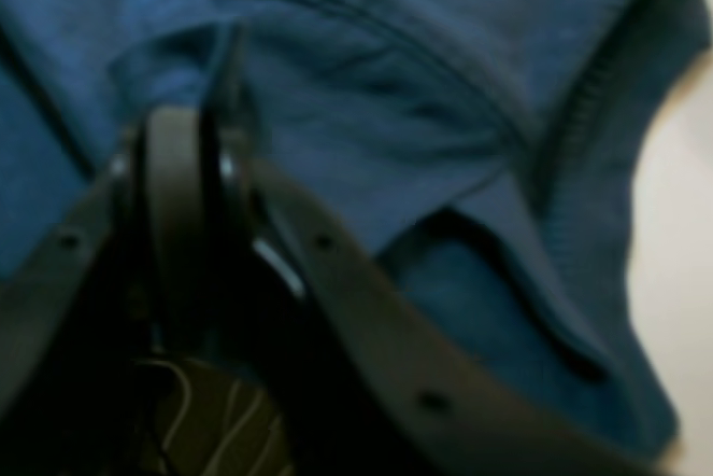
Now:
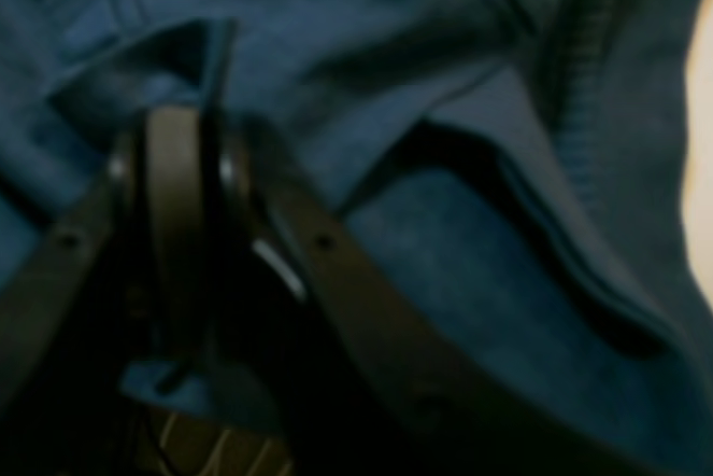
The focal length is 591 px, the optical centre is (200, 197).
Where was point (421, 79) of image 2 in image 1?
[460, 181]
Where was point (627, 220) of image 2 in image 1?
[594, 285]
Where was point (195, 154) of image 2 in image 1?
on the gripper
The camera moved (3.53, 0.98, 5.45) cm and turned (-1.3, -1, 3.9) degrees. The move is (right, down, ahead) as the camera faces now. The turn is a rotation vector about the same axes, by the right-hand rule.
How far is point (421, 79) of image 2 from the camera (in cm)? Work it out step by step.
In image 1: (460, 181)
Lens distortion: small
Corrected for the turn = (460, 181) rotated by (1.3, 1, -3.9) degrees = (471, 149)
Disparity in y = 149 - 79 = 70 px
Pixels from centre = 149 - 197 = -48 px
Depth = (focal length · move down - pixels from centre · move ahead) / disparity = (591 · 0.98 - (-48) · 5.45) / 70 = (579.18 - (-261.6)) / 70 = 840.78 / 70 = 12.0 cm
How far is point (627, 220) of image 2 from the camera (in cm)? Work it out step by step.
In image 1: (594, 285)
Lens distortion: small
Corrected for the turn = (594, 285) rotated by (1.3, 1, -3.9) degrees = (613, 245)
Disparity in y = 245 - 220 = 25 px
Pixels from centre = 245 - 197 = 48 px
Depth = (focal length · move down - pixels from centre · move ahead) / disparity = (591 · 0.98 - 48 · 5.45) / 25 = (579.18 - 261.6) / 25 = 317.58 / 25 = 12.7 cm
